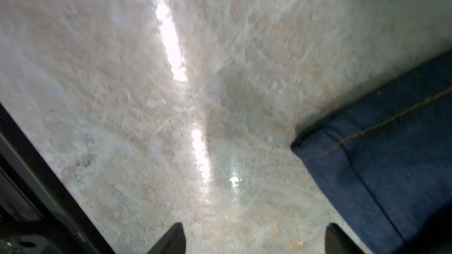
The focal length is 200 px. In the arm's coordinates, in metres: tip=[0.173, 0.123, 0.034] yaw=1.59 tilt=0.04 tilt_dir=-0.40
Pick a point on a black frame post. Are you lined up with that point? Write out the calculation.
Black frame post: at (29, 164)
Where the gripper would land: (256, 186)
Error right in the image ≈ -0.129 m
Error up in the image ≈ 0.010 m
Image right, in the arm's axes = (cos(yaw), sin(yaw)) = (cos(1.59), sin(1.59)) = (-0.019, 1.000)
Image up, in the arm's axes = (-sin(yaw), cos(yaw)) = (-1.000, -0.019)
Move = error right × image right + error up × image up = -0.129 × (-0.019, 1.000) + 0.010 × (-1.000, -0.019) = (-0.008, -0.129) m
Target = tip + move = (0.173, 0.123) + (-0.008, -0.129) = (0.165, -0.006) m
Distance to move = √((-0.008)² + (-0.129)²) = 0.129 m
Lined up (within 0.02 m)? 0.129 ≥ 0.02, so no
